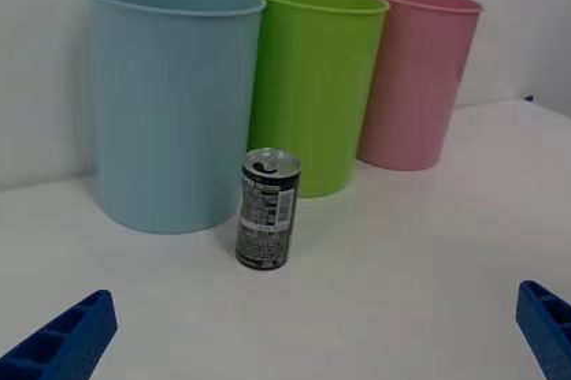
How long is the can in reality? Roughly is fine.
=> 11 centimeters.
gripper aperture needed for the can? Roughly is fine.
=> 5 centimeters.
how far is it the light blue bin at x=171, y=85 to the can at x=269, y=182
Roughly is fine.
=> 12 centimeters.
